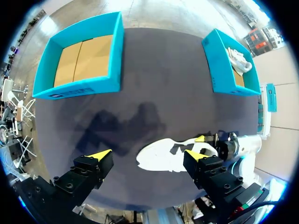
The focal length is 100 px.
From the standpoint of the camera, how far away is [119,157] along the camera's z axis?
13.65 inches

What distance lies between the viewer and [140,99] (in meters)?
0.350

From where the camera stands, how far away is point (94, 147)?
0.336 meters

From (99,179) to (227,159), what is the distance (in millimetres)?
381

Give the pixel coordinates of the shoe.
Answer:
(173, 156)

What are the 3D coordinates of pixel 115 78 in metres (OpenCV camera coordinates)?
(-0.093, -0.100, 0.249)

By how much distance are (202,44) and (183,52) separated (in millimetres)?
162

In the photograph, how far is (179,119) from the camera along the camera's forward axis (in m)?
0.368

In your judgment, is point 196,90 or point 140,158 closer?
point 140,158

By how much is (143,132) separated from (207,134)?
0.289m

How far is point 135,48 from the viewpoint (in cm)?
34.1

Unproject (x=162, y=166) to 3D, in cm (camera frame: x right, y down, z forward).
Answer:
(4.6, 17.2, 28.9)

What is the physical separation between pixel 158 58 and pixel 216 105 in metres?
0.336

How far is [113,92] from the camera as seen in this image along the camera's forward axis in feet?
1.111

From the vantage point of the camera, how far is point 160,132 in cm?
36.0

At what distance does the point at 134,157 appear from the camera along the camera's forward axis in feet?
1.157

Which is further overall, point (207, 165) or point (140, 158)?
point (140, 158)

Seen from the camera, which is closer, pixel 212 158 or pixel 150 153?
pixel 212 158
